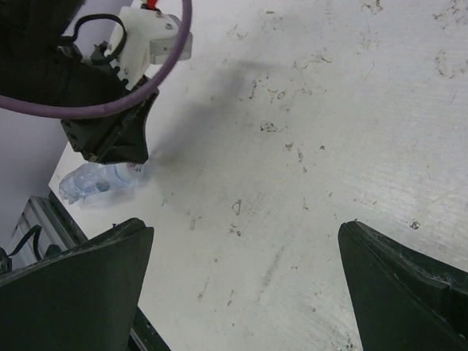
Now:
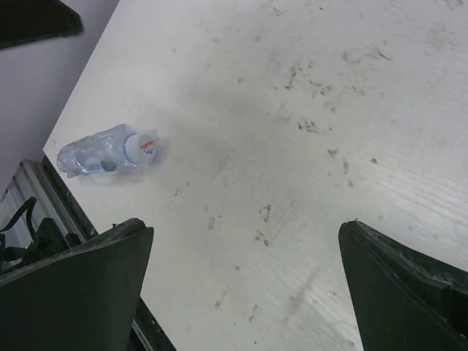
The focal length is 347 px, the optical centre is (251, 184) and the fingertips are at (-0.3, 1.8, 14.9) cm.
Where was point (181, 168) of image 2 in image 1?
[166, 180]
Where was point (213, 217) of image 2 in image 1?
[194, 218]
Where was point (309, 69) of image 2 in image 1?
[267, 80]
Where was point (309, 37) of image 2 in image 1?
[265, 53]
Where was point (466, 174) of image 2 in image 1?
[395, 146]
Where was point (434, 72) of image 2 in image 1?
[364, 67]
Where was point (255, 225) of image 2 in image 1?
[229, 220]
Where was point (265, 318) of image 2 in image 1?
[241, 301]
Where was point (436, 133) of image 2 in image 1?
[369, 116]
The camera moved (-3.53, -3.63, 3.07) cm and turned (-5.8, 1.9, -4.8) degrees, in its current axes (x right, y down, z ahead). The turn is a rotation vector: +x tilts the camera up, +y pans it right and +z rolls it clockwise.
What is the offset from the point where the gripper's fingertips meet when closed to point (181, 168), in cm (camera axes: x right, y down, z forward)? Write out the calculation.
In image 1: (166, 180)
Lens distortion: small
With the camera's turn undone = (166, 180) rotated by (5.8, -1.9, 4.8) degrees = (155, 137)
Shift in y = 137 - 168 = -31 px
Pixels from centre = 137 - 184 = -47 px
Depth = (focal length × move down - pixels from centre × move ahead) / shift = (347 × (-3.63) - (-47) × 3.07) / (-31) = (-1259.61 - (-144.29)) / (-31) = -1115.32 / (-31) = 36.0 cm
Right of the camera = (x - centre x) × depth / focal length = (181 - 251) × 36.0 / 347 = -7.3 cm
Down from the camera = (y - centre y) × depth / focal length = (168 - 184) × 36.0 / 347 = -1.7 cm
From the fingertips = (right, down, depth) - fingertips = (-7.3, -1.7, 36.0) - (-0.3, 1.8, 14.9) = (-7.0, -3.5, 21.1) cm
Is that point where the fingertips would close? no
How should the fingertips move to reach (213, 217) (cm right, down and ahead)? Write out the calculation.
In image 1: (194, 218)
Lens distortion: small
With the camera's turn undone = (194, 218) rotated by (5.8, -1.9, 4.8) degrees = (181, 178)
Shift in y = 178 - 217 = -39 px
Pixels from centre = 178 - 184 = -6 px
Depth = (focal length × move down - pixels from centre × move ahead) / shift = (347 × (-3.63) - (-6) × 3.07) / (-39) = (-1259.61 - (-18.42)) / (-39) = -1241.19 / (-39) = 31.8 cm
Right of the camera = (x - centre x) × depth / focal length = (213 - 251) × 31.8 / 347 = -3.5 cm
Down from the camera = (y - centre y) × depth / focal length = (217 - 184) × 31.8 / 347 = 3.0 cm
From the fingertips = (right, down, depth) - fingertips = (-3.5, 3.0, 31.8) - (-0.3, 1.8, 14.9) = (-3.2, 1.2, 16.9) cm
Is that point where the fingertips would close? no
